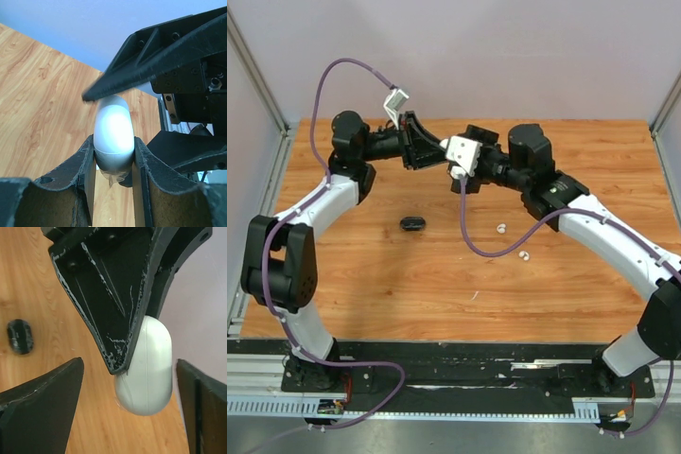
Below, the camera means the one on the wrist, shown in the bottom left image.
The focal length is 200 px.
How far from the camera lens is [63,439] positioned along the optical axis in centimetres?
11.6

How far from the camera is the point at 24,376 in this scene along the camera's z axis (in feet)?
1.278

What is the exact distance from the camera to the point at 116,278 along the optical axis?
0.121 metres

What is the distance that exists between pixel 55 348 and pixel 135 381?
0.340m

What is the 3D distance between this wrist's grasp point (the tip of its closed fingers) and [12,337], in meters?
0.298

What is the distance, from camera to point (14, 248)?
1.492 ft

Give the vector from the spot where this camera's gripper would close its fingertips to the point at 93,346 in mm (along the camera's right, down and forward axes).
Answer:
(-58, -2, 343)

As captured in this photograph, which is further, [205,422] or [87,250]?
[87,250]

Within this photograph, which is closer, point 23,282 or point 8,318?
point 8,318

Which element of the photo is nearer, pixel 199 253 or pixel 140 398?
pixel 140 398

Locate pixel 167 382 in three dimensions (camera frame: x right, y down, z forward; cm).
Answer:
(3.5, 2.7, 12.7)

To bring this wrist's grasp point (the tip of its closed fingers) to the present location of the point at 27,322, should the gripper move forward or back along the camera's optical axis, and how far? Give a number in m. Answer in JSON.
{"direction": "forward", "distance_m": 0.252}

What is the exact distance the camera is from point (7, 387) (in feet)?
1.214

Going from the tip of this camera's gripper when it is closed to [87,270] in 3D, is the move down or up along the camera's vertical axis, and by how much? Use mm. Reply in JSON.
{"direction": "up", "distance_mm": 60}

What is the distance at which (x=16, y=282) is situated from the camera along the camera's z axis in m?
0.434

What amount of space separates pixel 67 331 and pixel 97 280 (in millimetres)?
352

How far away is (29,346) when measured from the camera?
1.276ft

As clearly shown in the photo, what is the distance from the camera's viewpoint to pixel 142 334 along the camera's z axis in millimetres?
124

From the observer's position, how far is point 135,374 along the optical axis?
12.5cm

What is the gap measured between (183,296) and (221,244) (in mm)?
157

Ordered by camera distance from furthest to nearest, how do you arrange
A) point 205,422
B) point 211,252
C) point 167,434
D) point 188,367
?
point 167,434, point 211,252, point 188,367, point 205,422

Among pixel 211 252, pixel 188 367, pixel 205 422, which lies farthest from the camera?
pixel 211 252

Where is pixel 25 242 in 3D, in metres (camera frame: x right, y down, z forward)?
(-0.195, -0.220, 0.473)

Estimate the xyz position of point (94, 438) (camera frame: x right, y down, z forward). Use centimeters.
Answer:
(-3.8, 20.2, 42.6)

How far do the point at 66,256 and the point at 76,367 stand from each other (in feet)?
0.225

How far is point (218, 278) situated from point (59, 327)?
0.400 metres

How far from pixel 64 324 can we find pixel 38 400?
390 millimetres
